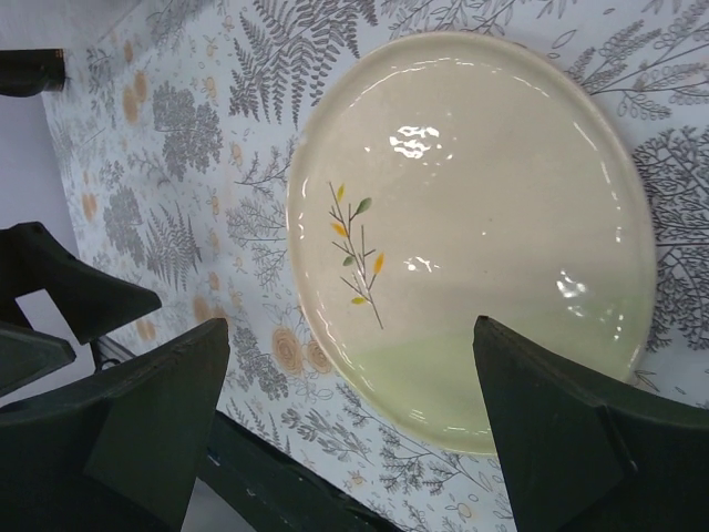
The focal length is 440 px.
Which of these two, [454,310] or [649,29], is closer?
[649,29]

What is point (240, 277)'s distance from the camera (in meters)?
0.379

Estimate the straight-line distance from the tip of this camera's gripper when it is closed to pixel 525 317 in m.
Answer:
0.087

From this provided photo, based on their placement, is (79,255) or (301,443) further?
(79,255)

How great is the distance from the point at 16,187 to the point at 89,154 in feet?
0.749

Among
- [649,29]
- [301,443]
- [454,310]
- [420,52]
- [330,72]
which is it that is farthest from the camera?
[301,443]

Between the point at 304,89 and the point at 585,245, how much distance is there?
0.622ft

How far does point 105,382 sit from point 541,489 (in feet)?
0.313

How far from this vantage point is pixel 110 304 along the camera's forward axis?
1.044ft

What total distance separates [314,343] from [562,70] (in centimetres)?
23.3

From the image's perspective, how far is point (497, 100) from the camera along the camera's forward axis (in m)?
0.180

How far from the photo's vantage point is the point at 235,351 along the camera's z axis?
421mm

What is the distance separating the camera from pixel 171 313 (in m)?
0.516

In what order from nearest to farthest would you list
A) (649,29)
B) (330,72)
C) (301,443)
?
(649,29) → (330,72) → (301,443)

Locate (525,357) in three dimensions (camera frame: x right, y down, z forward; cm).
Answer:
(4.1, 2.1, 10.4)

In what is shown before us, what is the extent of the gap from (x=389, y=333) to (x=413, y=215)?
73 mm

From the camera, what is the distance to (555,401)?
0.088 metres

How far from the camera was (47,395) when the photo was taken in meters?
0.080

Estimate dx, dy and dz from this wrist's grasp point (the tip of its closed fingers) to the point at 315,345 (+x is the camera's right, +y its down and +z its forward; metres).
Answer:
(-0.028, 0.036, 0.175)

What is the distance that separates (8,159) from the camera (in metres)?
0.708

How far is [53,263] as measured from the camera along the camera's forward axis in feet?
1.028

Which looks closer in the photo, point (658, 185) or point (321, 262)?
point (658, 185)

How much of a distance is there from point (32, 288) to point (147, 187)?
19.8 centimetres

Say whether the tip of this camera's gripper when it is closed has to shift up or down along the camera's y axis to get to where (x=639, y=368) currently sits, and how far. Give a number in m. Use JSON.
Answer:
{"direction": "down", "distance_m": 0.020}

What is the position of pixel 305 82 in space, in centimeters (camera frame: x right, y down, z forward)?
(-3.1, -11.6, 26.8)

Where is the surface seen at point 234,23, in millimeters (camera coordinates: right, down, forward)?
(-85, -175, 305)

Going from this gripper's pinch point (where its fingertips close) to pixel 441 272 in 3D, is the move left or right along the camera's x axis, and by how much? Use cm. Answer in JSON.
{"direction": "right", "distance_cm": 4.5}
